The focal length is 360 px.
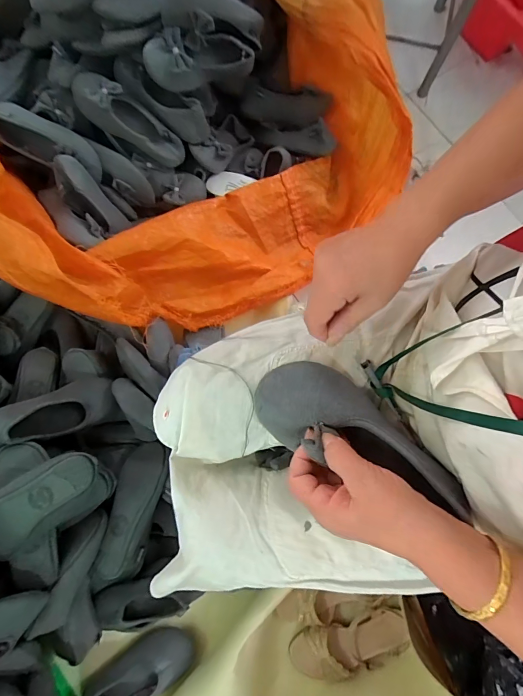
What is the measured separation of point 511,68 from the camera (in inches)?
40.74

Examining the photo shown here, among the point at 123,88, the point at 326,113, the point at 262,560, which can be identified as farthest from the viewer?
the point at 326,113

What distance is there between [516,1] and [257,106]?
28.49 inches

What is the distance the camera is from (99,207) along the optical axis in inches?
30.30

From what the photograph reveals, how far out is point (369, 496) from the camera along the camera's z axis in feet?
0.887

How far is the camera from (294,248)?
0.868 meters

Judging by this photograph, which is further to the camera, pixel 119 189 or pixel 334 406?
pixel 119 189

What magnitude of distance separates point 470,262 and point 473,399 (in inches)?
6.52

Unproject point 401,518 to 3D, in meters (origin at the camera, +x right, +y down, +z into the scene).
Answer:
(0.103, 0.126, 0.264)

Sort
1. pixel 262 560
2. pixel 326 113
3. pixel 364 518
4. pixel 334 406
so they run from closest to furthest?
pixel 364 518
pixel 334 406
pixel 262 560
pixel 326 113

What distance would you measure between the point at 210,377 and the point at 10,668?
66.3 centimetres

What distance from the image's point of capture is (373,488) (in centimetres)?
27.2

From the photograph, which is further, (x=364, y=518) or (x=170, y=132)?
(x=170, y=132)

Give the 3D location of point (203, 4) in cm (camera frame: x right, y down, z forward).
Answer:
(-11.5, -68.3, 71.0)

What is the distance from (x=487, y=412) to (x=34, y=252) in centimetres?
66.6

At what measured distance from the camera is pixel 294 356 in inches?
15.13

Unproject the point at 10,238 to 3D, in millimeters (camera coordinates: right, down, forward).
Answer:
(-412, -179, 585)

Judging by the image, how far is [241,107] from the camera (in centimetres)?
93.0

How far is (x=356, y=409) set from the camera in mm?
331

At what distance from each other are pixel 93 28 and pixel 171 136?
0.268 m

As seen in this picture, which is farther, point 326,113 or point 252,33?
point 326,113

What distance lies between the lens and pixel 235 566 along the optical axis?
36.8cm

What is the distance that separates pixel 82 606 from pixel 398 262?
0.785 metres
